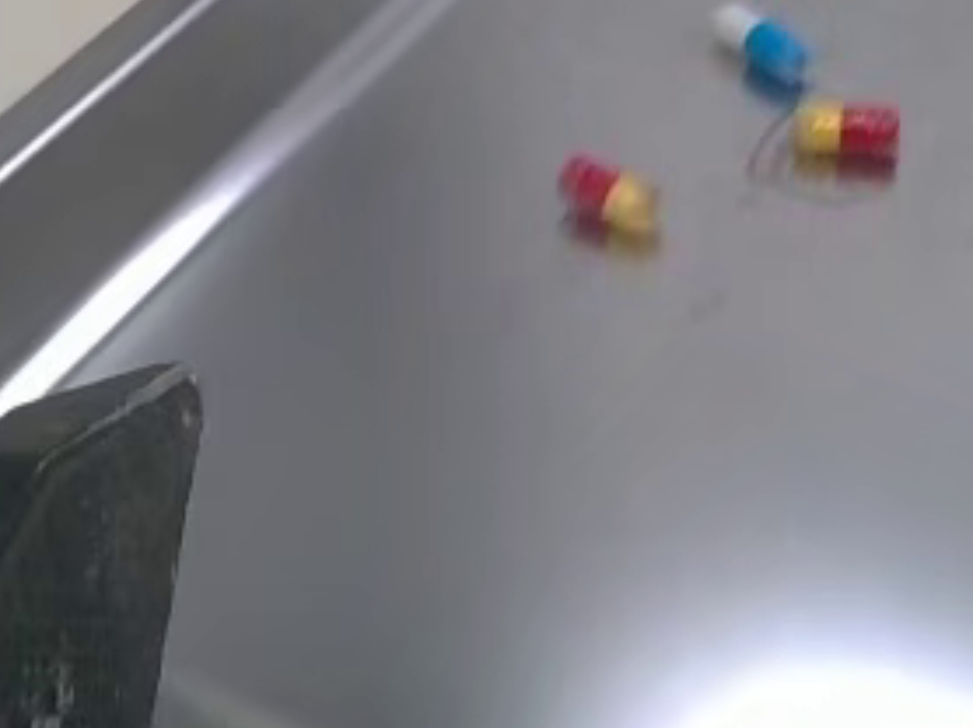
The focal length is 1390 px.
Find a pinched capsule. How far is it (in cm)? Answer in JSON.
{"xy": [607, 197], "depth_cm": 22.6}
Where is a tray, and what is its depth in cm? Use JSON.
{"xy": [708, 712], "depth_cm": 16.9}
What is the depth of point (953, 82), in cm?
24.5
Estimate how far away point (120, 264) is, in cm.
22.2
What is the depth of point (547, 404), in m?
0.203
